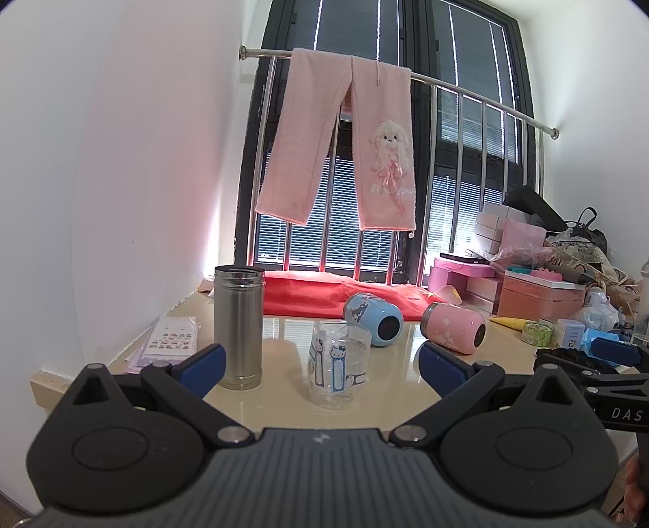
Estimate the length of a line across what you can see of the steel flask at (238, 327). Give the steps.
Real size ≈ 6.0 cm
Edges: (213, 327), (262, 328)
Size in the image = √((262 − 213)² + (328 − 327)²) = 49 px
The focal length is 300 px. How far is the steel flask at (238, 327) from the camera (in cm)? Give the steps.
Distance from the camera = focal length × real size ÷ size in the image = 300 × 6.0 ÷ 49 = 36.7 cm
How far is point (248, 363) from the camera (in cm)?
35.4
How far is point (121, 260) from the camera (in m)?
0.384
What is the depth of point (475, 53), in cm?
116.0
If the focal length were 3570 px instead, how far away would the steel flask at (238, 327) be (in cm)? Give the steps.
Distance from the camera = focal length × real size ÷ size in the image = 3570 × 6.0 ÷ 49 = 437.1 cm
